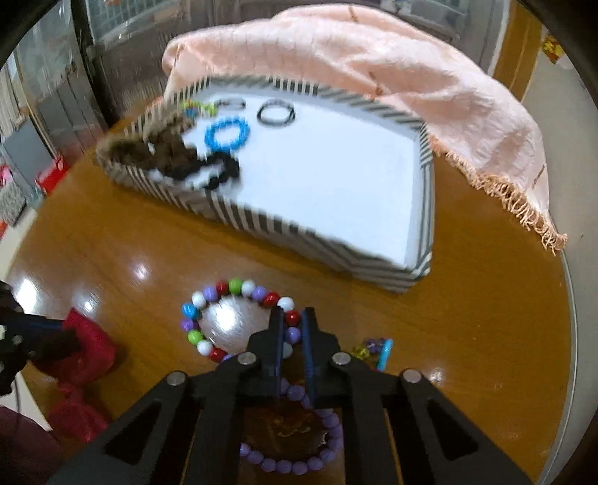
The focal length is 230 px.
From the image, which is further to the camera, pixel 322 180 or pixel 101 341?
pixel 322 180

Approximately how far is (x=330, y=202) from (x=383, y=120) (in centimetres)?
16.8

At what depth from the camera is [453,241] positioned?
0.175m

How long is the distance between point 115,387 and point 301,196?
21.7 cm

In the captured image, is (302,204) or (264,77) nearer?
(302,204)

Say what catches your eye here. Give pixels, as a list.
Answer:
- purple bracelet (299,440)
- multicoloured bead bracelet (232,317)

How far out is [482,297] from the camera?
0.147 metres

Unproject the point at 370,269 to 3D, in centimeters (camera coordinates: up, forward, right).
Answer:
(-0.9, 13.5, 5.0)

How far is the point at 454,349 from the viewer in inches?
5.05

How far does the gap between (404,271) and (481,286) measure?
0.114m

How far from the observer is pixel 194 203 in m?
0.162

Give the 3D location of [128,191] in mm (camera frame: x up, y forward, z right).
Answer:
(70, 201, -177)

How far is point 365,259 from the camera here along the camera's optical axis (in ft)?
0.419

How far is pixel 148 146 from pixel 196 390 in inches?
9.80

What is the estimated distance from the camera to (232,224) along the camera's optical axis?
165 mm

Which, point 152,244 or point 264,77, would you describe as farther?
point 264,77

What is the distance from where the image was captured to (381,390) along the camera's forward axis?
0.063 metres

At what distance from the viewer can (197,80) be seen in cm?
29.5
